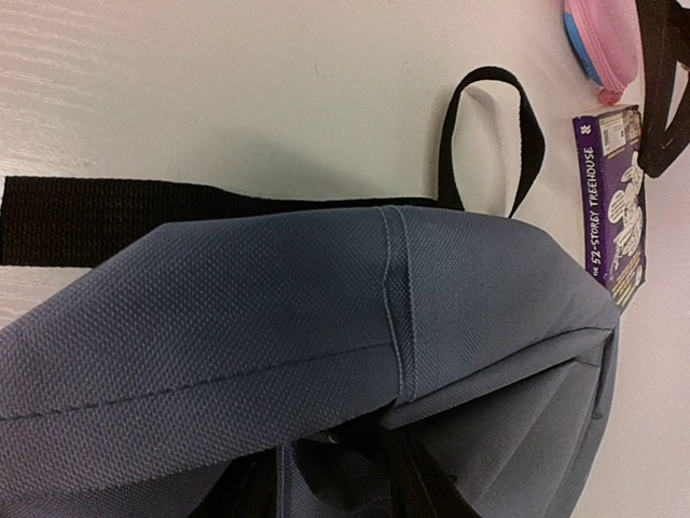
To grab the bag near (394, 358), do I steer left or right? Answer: right
